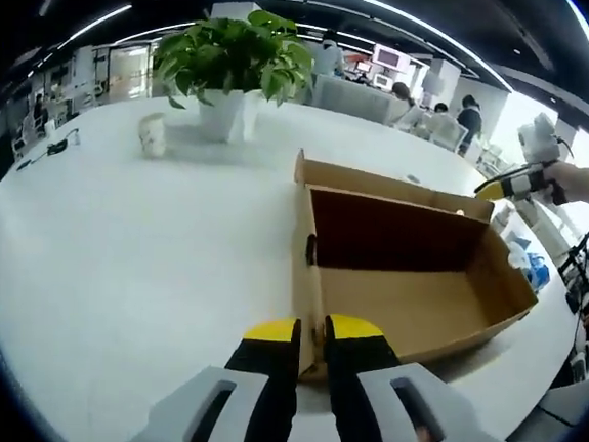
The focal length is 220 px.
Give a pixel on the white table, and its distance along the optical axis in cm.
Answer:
(125, 252), 20.7 cm

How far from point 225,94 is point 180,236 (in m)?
0.291

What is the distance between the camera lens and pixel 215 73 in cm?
32.1

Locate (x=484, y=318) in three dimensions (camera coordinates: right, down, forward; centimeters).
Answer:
(27.2, 14.2, 19.9)

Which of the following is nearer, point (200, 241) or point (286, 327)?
point (286, 327)

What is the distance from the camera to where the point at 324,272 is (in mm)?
237

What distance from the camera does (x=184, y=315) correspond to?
0.174 m

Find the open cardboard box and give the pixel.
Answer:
(411, 292)

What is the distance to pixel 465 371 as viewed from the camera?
0.477 ft

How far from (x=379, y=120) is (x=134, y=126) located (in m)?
1.126

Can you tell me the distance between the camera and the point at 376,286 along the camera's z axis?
0.759 feet

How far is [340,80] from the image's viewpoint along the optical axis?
916 millimetres

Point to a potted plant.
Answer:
(234,62)

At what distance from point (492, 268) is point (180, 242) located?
429 millimetres

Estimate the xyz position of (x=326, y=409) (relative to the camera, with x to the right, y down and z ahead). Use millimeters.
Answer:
(23, 157, 128)

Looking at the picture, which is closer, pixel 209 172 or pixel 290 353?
pixel 290 353

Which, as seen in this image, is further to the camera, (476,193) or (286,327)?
(476,193)

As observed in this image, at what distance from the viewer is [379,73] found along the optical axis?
2.733 m

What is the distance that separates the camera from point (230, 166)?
38.4 cm

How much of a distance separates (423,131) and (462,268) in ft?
10.019
